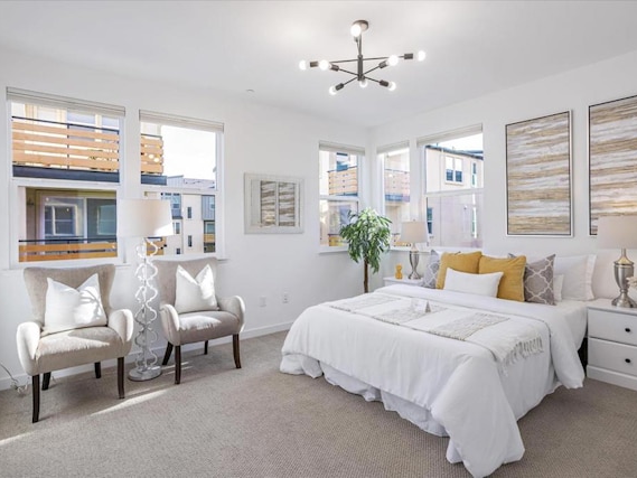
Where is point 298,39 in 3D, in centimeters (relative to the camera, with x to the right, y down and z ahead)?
(-16, -155, 298)

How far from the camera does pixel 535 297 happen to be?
3.31m

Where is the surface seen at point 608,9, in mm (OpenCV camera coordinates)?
(1960, -1552, 2634)

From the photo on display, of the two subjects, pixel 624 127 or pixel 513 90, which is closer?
pixel 624 127

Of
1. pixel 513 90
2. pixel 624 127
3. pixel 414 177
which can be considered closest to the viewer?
pixel 624 127

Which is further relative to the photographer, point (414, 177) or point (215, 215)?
point (414, 177)

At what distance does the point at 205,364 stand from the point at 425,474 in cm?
227

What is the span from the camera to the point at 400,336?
253cm

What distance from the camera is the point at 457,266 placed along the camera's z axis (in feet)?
12.6

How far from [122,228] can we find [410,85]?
10.1 feet

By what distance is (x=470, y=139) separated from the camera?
463 centimetres

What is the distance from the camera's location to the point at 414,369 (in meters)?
2.38

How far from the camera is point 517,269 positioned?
3.41m

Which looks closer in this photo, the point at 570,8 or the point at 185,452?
the point at 185,452

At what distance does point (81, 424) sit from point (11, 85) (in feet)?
9.00

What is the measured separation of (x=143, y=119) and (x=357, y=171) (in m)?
2.99

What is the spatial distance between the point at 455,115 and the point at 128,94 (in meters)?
3.60

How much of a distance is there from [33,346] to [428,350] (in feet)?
8.30

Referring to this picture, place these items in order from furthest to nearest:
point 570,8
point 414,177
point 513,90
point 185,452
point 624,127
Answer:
point 414,177
point 513,90
point 624,127
point 570,8
point 185,452

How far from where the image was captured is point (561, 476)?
1.97 meters

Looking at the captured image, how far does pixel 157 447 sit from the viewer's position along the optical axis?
2232 mm

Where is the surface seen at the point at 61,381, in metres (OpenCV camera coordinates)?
(-2.15, 1.19, 3.16)

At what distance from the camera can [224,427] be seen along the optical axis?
2.45 meters
